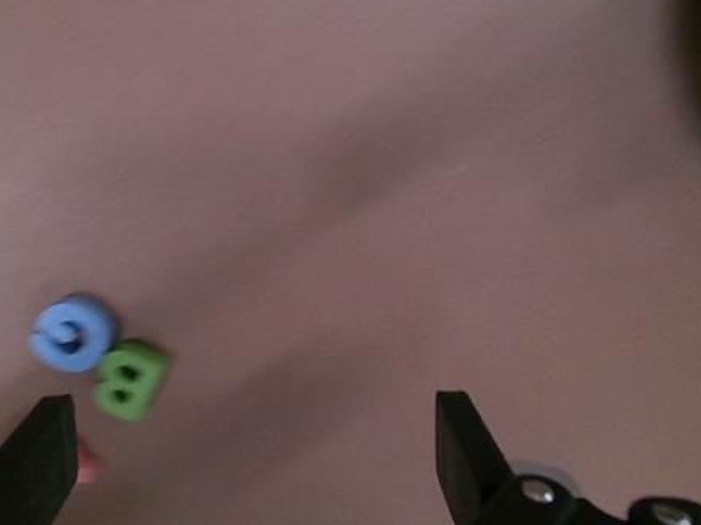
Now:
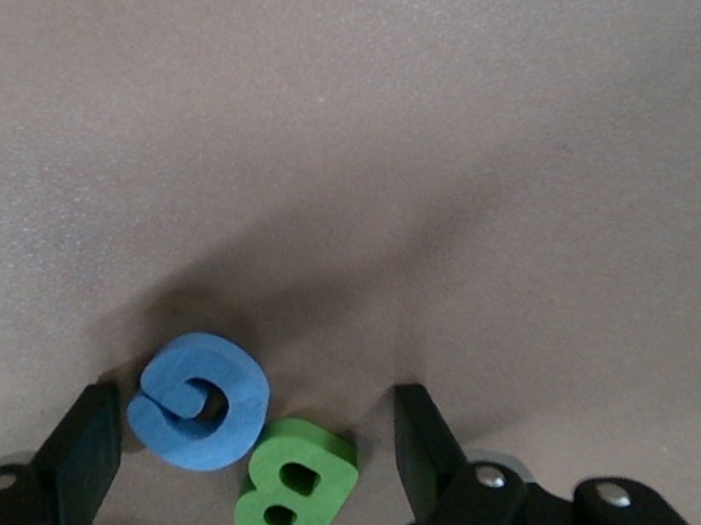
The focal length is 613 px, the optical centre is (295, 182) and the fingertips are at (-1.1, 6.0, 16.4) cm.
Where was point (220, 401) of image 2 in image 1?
[83, 333]
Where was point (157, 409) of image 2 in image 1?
[46, 340]
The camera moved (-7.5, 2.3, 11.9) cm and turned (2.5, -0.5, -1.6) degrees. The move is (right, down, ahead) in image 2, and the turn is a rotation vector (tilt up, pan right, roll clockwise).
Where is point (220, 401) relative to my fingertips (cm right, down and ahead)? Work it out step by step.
In image 1: (83, 333)
Lens distortion: small
Without the rotation = (83, 333) rotated by (-2.5, 0.5, 1.6) degrees = (82, 355)
Shift in x = 82 − 220 = -138 px
Pixels from centre = 82 − 295 = -213 px
Depth = (focal length × move right − pixels from centre × move ahead) / shift = (613 × (-7.5) − (-213) × 11.9) / (-138) = (-4597.5 − (-2534.7)) / (-138) = -2062.8 / (-138) = 14.9 cm
Right of the camera = (x − centre x) × depth / focal length = (220 − 295) × 14.9 / 613 = -1.8 cm
Down from the camera = (y − centre y) × depth / focal length = (401 − 182) × 14.9 / 613 = 5.3 cm
Offset = (right, down, depth) − fingertips = (-1.8, 5.3, 14.9) − (-1.1, 6.0, 16.4) = (-0.7, -0.7, -1.5) cm
Between the fingers? yes
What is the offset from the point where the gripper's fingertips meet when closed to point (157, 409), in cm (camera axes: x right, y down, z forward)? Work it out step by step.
In image 1: (46, 340)
Lens distortion: small
Without the rotation = (46, 340) rotated by (-2.5, 0.5, 1.6) degrees = (45, 361)
Shift in x = 45 − 157 = -112 px
Pixels from centre = 45 − 295 = -250 px
Depth = (focal length × move right − pixels from centre × move ahead) / shift = (613 × (-7.5) − (-250) × 11.9) / (-112) = (-4597.5 − (-2975)) / (-112) = -1622.5 / (-112) = 14.5 cm
Right of the camera = (x − centre x) × depth / focal length = (157 − 295) × 14.5 / 613 = -3.3 cm
Down from the camera = (y − centre y) × depth / focal length = (409 − 182) × 14.5 / 613 = 5.4 cm
Offset = (right, down, depth) − fingertips = (-3.3, 5.4, 14.5) − (-1.1, 6.0, 16.4) = (-2.2, -0.6, -1.9) cm
Between the fingers? maybe
